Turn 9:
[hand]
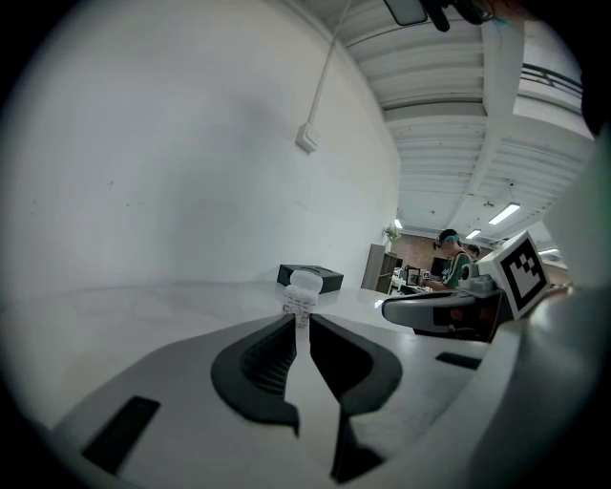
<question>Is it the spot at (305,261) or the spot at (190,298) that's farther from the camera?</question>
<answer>spot at (305,261)</answer>
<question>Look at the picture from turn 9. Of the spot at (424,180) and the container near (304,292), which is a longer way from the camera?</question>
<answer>spot at (424,180)</answer>
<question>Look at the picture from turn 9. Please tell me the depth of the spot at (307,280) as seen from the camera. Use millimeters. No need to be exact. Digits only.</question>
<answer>302</answer>
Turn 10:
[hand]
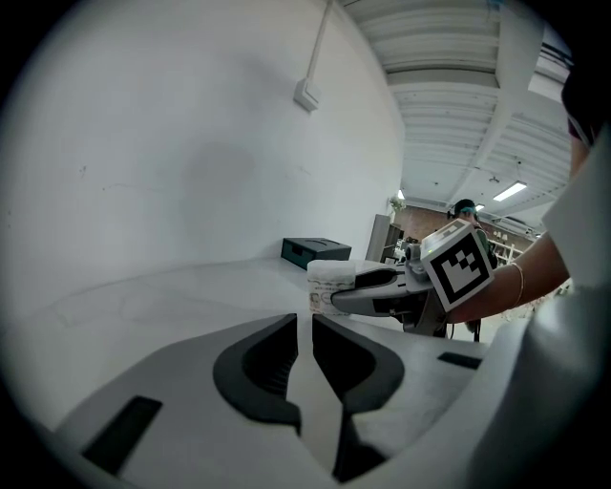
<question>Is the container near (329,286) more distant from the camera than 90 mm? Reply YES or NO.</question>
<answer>YES</answer>
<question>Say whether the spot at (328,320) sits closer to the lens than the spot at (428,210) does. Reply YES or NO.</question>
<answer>YES</answer>
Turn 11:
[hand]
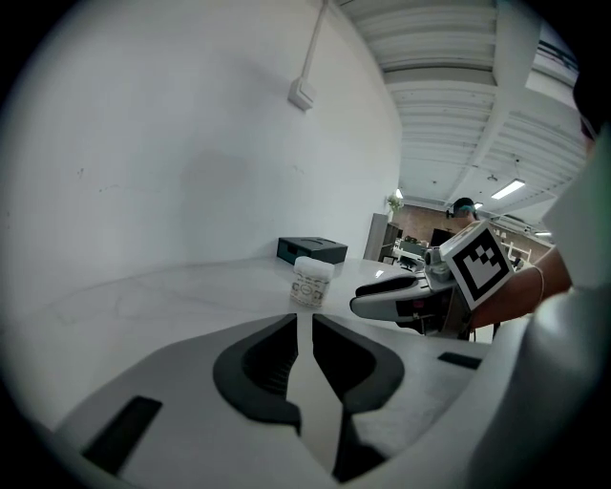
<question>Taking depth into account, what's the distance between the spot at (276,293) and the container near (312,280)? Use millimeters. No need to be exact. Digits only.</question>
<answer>95</answer>
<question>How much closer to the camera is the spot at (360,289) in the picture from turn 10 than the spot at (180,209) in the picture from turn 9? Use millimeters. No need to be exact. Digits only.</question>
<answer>109</answer>
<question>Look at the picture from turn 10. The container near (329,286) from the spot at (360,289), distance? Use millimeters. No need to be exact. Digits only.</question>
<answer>42</answer>
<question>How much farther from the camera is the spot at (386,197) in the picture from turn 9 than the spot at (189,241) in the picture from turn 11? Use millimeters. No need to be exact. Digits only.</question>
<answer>1136</answer>
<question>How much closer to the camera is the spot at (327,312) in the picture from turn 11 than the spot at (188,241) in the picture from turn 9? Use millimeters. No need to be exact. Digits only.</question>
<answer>59</answer>
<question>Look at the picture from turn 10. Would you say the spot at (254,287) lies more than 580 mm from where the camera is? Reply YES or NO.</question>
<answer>NO</answer>
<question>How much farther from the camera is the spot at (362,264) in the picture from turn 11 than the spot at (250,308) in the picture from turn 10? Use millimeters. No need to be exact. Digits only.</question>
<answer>381</answer>
